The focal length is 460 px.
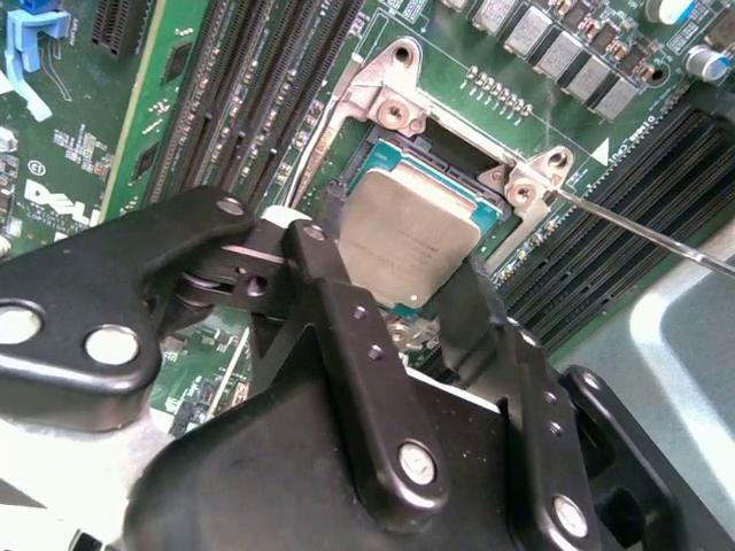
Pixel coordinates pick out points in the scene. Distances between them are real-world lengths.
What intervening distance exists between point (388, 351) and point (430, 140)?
75mm

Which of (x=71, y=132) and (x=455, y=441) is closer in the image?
(x=455, y=441)

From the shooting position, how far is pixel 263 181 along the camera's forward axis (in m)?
0.142

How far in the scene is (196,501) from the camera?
0.172ft

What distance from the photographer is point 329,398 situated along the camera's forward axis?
0.075 metres

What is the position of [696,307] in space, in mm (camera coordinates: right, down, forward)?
(112, 12, 153)

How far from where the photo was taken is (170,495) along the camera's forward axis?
5.2 cm

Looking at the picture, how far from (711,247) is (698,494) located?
0.080 metres

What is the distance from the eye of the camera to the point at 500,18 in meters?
0.110

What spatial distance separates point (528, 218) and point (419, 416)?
97 mm

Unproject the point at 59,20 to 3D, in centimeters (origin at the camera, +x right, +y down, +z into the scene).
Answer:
(-7.9, -6.4, 11.5)

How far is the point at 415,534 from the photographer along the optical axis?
2.41 inches

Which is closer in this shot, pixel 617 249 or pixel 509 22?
pixel 509 22

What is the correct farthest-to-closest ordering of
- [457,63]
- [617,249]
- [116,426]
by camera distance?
[617,249] > [457,63] > [116,426]

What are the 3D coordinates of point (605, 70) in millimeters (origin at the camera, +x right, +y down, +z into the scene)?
(62, -52, 116)

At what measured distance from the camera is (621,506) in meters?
0.099

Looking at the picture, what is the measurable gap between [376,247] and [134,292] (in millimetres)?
87

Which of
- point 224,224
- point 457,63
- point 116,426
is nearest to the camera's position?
point 116,426

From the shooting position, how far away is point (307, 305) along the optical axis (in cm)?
9.3

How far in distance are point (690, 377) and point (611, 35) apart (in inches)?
4.18

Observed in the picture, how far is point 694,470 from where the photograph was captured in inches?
5.01

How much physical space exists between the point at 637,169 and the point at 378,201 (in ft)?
0.254
